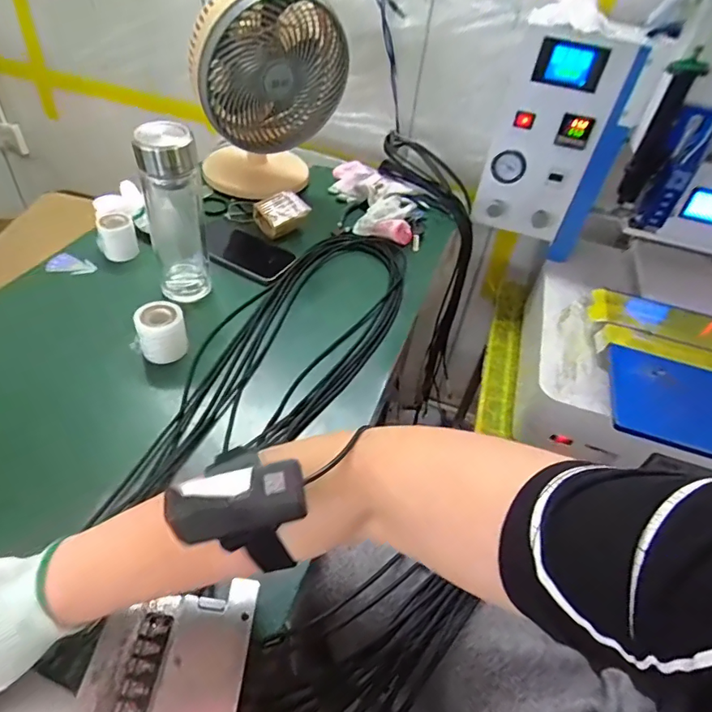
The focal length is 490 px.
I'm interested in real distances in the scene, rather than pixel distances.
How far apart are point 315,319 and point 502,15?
71.3 centimetres

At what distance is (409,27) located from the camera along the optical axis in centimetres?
94.3

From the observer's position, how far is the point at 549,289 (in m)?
0.831

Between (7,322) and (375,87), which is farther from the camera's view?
(375,87)

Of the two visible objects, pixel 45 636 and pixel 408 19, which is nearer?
pixel 45 636

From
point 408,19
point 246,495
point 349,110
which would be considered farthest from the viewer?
point 349,110

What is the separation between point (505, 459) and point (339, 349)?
353mm

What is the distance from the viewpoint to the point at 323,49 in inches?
27.68

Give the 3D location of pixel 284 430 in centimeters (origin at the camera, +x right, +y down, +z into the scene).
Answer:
(-7.4, 7.7, 50.3)

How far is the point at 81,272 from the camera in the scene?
0.662 m

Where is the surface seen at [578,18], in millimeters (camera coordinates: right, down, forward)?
(319, -484, 697)

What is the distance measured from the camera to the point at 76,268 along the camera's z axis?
0.662 m

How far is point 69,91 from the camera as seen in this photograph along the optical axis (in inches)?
52.65

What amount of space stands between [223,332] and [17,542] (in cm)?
34.1

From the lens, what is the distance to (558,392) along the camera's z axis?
680mm

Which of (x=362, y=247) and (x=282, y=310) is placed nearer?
(x=282, y=310)

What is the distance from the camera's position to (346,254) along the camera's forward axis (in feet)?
2.461

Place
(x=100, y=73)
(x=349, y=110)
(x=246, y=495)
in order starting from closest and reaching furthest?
1. (x=246, y=495)
2. (x=349, y=110)
3. (x=100, y=73)

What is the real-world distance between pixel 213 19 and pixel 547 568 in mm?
704

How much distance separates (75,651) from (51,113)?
1517 millimetres

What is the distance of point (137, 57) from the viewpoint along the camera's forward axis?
1.348 meters

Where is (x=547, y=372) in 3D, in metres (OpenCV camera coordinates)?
(0.273, 0.024, 0.693)

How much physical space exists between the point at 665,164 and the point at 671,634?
2.072 ft
